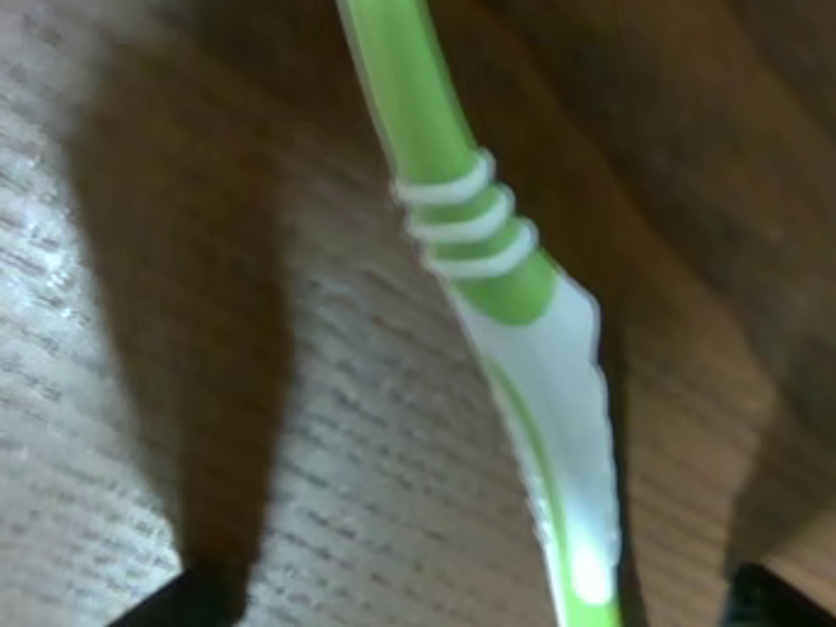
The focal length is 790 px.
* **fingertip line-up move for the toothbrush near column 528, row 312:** right 0.008 metres, then up 0.040 metres
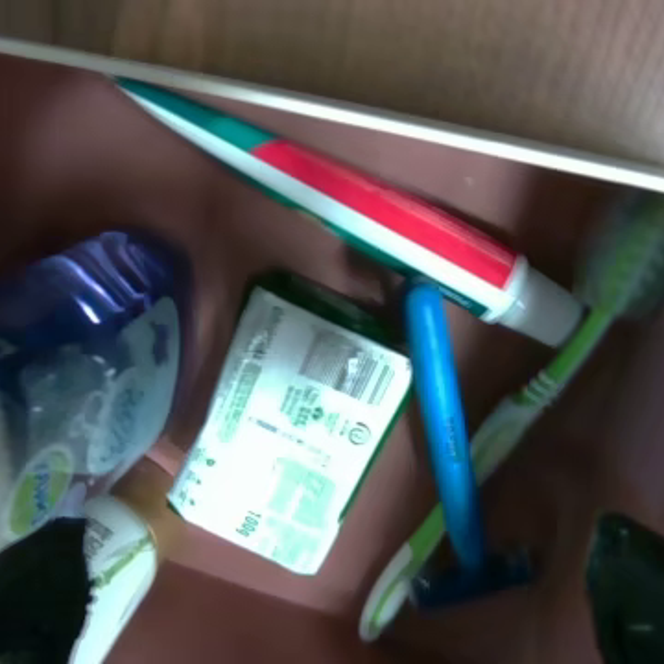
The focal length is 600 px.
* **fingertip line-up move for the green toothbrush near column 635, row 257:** right 0.078 metres, then up 0.024 metres
